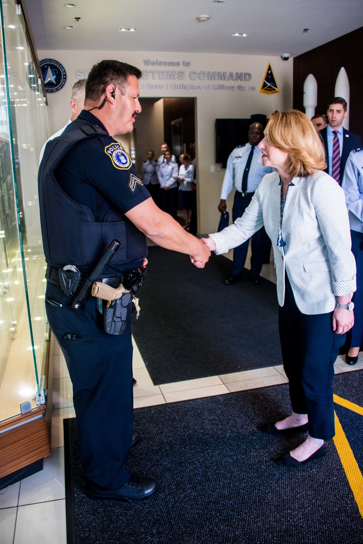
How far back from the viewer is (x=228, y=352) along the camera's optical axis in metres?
3.19

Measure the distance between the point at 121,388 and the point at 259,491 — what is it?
29.4 inches

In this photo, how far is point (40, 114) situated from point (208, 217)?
4.43 meters

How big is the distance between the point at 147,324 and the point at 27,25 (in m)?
2.60

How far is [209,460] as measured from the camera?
79.0 inches

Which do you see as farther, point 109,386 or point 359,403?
point 359,403

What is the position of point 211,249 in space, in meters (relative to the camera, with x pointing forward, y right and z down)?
(2.02, 0.14, -0.11)

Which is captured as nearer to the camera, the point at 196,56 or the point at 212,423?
the point at 212,423

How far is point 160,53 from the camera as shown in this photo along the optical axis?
7.55 metres

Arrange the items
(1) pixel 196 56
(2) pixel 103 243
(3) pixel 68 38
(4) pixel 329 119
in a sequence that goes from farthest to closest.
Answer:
(1) pixel 196 56, (3) pixel 68 38, (4) pixel 329 119, (2) pixel 103 243

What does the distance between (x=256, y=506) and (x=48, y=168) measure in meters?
1.55

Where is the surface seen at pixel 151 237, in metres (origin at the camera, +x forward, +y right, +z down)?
(1.56, -0.11, -0.13)

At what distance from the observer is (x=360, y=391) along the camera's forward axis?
2.57 metres

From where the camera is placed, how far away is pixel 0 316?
198cm

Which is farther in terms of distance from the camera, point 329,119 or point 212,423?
point 329,119

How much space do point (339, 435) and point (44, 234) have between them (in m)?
1.74

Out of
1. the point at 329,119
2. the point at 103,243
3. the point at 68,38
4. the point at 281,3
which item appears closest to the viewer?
the point at 103,243

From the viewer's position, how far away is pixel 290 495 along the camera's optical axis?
1.78 metres

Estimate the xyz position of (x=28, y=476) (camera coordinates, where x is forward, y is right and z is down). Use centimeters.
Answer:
(195, -71, 94)

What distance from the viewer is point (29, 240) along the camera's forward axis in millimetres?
2969

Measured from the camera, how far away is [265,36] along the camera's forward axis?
6723mm

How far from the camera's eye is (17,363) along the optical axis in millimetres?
2061

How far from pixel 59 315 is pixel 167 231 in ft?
1.74
